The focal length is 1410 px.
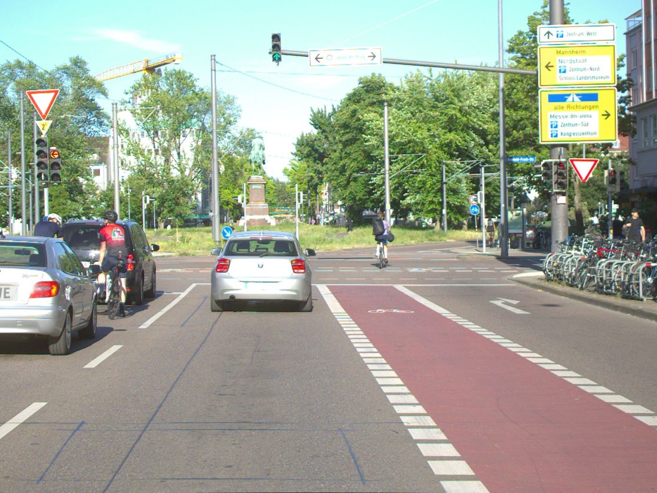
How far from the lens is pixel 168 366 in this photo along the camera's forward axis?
1541cm

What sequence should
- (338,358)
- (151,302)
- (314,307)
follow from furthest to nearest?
(151,302)
(314,307)
(338,358)

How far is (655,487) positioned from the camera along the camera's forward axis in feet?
27.6

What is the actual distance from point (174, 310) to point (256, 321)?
2.75 m

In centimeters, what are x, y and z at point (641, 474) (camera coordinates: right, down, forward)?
(196, 142, 883)

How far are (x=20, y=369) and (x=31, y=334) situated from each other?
82cm

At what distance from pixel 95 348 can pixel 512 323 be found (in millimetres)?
7547

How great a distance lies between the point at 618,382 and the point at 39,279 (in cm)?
647

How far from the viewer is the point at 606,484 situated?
8.55 metres

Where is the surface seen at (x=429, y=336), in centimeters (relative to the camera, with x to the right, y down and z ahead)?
(140, 124, 1956)

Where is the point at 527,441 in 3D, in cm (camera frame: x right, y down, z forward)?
(142, 138, 1007)

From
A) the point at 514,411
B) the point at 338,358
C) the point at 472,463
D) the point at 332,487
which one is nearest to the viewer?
the point at 332,487

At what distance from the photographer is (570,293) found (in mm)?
30881

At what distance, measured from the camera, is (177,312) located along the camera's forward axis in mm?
24891

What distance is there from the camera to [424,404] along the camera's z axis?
40.1 ft

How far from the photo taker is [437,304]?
27435mm

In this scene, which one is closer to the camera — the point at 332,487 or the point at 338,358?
the point at 332,487

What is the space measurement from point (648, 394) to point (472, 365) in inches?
111

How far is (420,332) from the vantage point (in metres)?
20.2

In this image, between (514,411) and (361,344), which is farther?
(361,344)

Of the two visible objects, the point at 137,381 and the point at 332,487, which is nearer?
the point at 332,487

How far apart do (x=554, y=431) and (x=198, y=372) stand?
5.29 metres

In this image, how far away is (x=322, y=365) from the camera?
1563 cm
